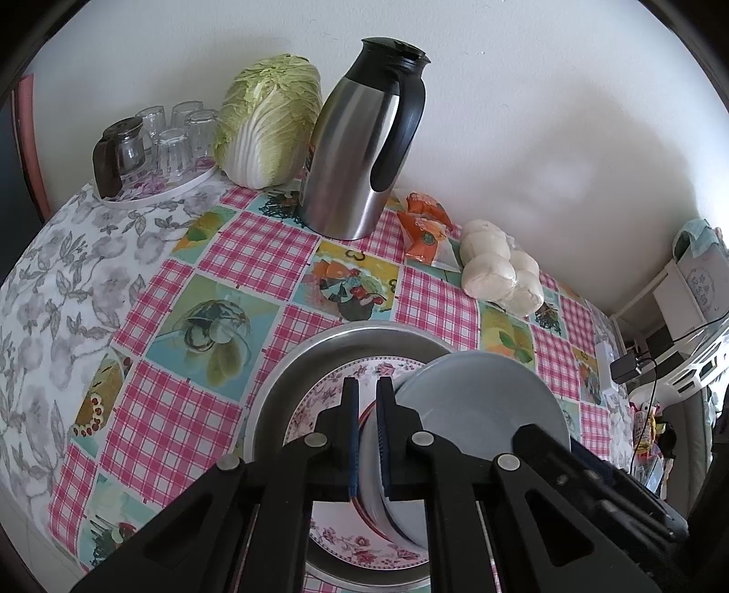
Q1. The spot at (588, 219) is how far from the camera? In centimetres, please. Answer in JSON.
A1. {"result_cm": 44.0}

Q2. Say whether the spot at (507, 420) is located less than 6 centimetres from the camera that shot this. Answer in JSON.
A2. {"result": false}

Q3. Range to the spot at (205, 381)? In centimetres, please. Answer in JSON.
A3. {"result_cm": 22.9}

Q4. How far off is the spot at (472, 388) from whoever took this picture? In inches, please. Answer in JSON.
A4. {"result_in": 5.8}

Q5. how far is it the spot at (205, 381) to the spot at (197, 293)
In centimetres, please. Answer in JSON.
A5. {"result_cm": 10.3}

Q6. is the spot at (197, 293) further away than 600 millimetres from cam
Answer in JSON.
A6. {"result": false}

